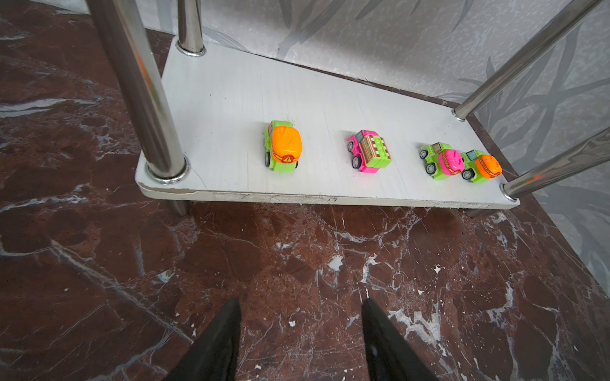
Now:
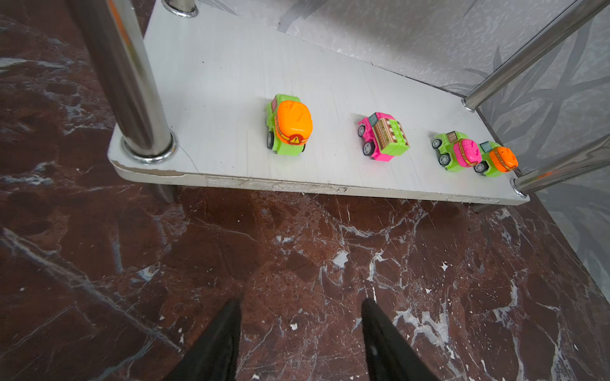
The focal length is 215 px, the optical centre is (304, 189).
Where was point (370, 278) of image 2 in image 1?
[363, 280]
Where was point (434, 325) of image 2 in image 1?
[426, 325]
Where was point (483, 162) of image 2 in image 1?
[470, 169]
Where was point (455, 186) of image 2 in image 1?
[442, 193]
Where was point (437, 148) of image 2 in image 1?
[423, 158]
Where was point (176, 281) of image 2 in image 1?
[189, 283]
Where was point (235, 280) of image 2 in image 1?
[240, 282]
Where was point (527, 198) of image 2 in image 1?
[517, 202]
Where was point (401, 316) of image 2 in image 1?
[394, 316]
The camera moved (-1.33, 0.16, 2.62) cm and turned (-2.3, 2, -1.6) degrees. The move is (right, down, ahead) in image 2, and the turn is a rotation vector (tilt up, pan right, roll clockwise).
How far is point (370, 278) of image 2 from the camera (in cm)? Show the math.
In image 1: (363, 280)
Lens distortion: small
Without the rotation = (363, 280) rotated by (2.3, -2, 1.6) degrees = (352, 271)
Parallax in x = 352 − 370 = -18 px
Pixels from centre = 352 − 304 = 48 px
Depth = (focal length × move right − pixels from centre × move ahead) / parallax = (215 × (-1.33) − 48 × 2.62) / (-18) = (-285.95 − 125.76) / (-18) = -411.71 / (-18) = 22.9 cm
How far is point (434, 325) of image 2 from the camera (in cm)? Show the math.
In image 1: (426, 325)
Lens distortion: small, but non-square pixels can throw off triangulation
Depth by eye ≈ 23.8 cm
